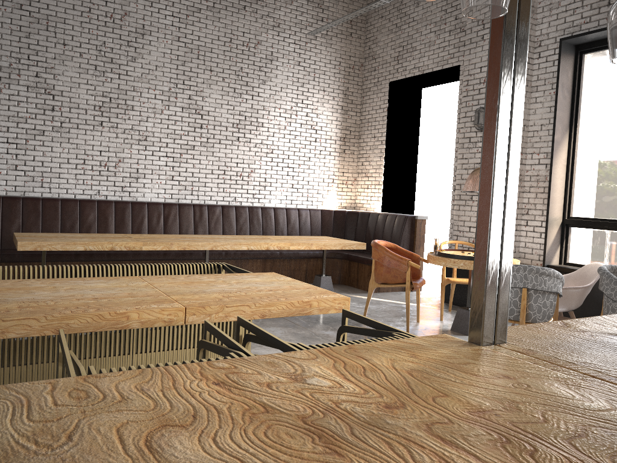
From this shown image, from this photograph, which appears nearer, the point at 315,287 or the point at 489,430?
the point at 489,430

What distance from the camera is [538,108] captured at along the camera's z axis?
655 cm

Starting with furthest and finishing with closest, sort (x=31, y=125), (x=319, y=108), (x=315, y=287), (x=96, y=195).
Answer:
(x=319, y=108) → (x=96, y=195) → (x=31, y=125) → (x=315, y=287)

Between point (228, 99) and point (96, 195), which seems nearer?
point (96, 195)

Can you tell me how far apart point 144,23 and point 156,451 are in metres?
8.01

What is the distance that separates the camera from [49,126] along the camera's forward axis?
713cm

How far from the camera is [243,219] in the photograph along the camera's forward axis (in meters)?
8.11

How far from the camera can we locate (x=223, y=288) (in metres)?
3.23

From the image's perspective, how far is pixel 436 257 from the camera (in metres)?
5.44

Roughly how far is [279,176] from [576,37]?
4752 millimetres

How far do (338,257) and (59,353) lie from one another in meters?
6.29

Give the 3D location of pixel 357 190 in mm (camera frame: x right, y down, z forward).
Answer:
(895, -542, 9741)

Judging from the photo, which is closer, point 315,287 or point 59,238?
point 315,287

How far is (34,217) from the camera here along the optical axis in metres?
6.66

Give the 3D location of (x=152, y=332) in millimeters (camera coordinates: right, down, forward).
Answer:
(-1102, 788, 3764)

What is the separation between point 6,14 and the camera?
6.80m

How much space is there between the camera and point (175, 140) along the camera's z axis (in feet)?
26.3

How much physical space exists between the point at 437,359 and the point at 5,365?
318cm

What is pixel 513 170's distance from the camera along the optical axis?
116 centimetres

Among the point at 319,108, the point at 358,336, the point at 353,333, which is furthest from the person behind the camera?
the point at 319,108

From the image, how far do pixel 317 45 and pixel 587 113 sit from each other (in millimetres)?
4567

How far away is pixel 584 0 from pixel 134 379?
6847mm

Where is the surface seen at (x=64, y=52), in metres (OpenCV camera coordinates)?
(-3.27, -2.25, 7.16)
